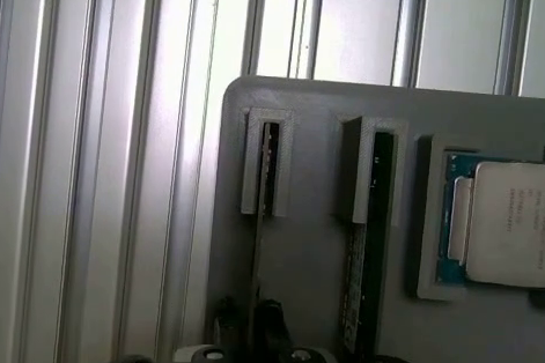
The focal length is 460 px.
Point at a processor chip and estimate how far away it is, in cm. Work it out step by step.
Location: (524, 213)
Endpoints: (519, 285), (531, 163)
Apparent span = sqrt((531 - 519)**2 + (285 - 163)**2) = 123 px
True span ~ 4.2 cm
Distance from the camera = focal length * true span / apparent span = 460 * 4.2 / 123 = 15.7 cm
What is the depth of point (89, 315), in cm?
17.8
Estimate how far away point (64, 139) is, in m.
0.178
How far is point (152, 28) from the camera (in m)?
0.176
